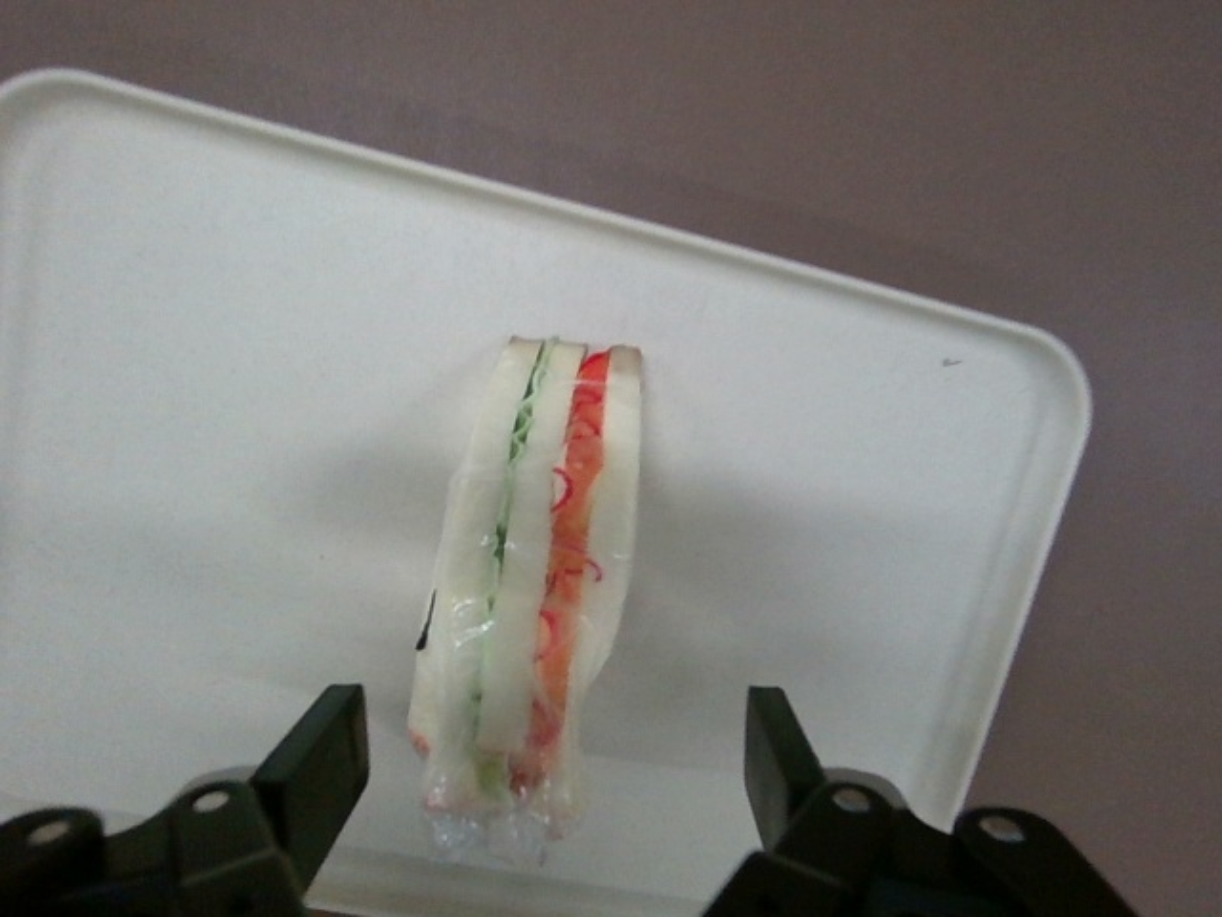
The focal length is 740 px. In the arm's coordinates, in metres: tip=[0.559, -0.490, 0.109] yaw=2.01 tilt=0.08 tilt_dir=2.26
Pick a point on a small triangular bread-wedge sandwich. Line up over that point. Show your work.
Small triangular bread-wedge sandwich: at (526, 612)
Where the gripper would land: (560, 672)
Error right in the image ≈ -0.008 m
Error up in the image ≈ 0.011 m
Image right, in the arm's axes = (cos(yaw), sin(yaw)) = (cos(2.01), sin(2.01)) = (-0.425, 0.905)
Image up, in the arm's axes = (-sin(yaw), cos(yaw)) = (-0.905, -0.425)
Move = error right × image right + error up × image up = -0.008 × (-0.425, 0.905) + 0.011 × (-0.905, -0.425) = (-0.007, -0.012) m
New position = tip + move = (0.559, -0.490) + (-0.007, -0.012) = (0.552, -0.502) m
Distance to move = √((-0.007)² + (-0.012)²) = 0.014 m
Lined up already (within 0.02 m)? 0.014 < 0.02, so yes
